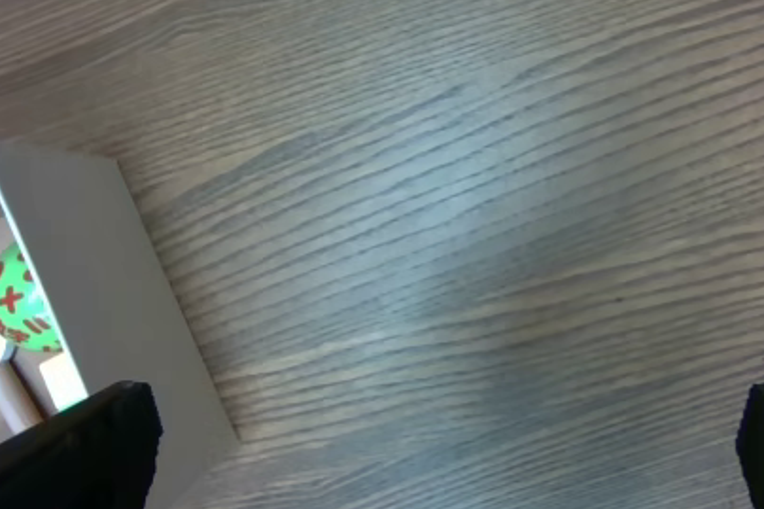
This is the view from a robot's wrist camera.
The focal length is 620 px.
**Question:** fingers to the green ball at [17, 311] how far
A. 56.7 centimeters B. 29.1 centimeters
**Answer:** B

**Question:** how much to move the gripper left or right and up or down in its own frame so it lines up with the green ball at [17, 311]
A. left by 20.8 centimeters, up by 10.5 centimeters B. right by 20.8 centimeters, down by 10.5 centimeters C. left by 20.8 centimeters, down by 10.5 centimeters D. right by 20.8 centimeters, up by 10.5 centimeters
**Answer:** C

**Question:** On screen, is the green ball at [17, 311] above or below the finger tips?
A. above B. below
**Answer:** A

